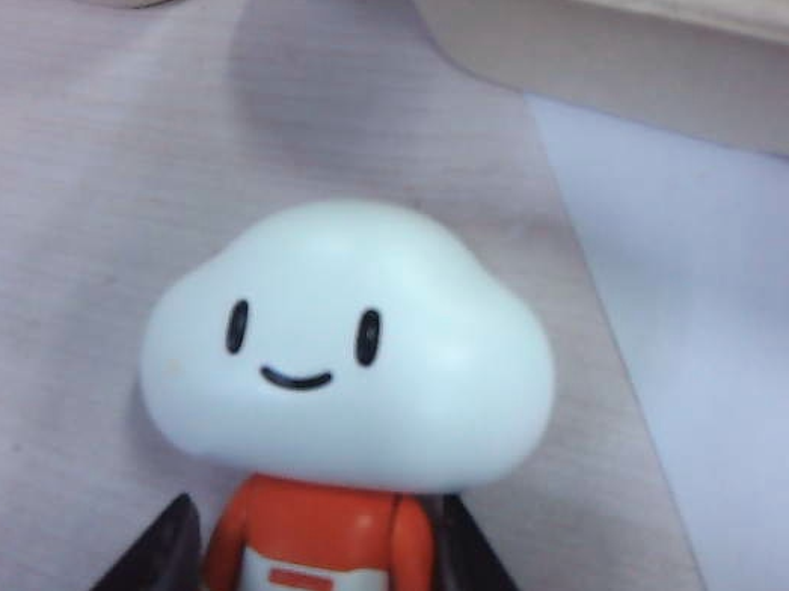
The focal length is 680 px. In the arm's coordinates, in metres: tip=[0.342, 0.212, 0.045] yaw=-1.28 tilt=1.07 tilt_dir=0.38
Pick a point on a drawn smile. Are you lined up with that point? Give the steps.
Drawn smile: pixel (296, 382)
Going straight down, the gripper lands at: (323, 502)
Gap right in the image ≈ 0.000 m
Gap up in the image ≈ 0.011 m
Image right, in the arm's axes = (cos(yaw), sin(yaw)) = (cos(-1.28), sin(-1.28)) = (0.287, -0.958)
Image up, in the arm's axes = (-sin(yaw), cos(yaw)) = (0.958, 0.287)
Move = gap right × image right + gap up × image up = 0.000 × (0.287, -0.958) + 0.011 × (0.958, 0.287) = (0.011, 0.003) m
Target = tip + move = (0.342, 0.212) + (0.011, 0.003) = (0.353, 0.215) m
Distance to move = √(0.011² + 0.003²) = 0.011 m
Lined up (within 0.02 m)? 0.011 < 0.02, so yes
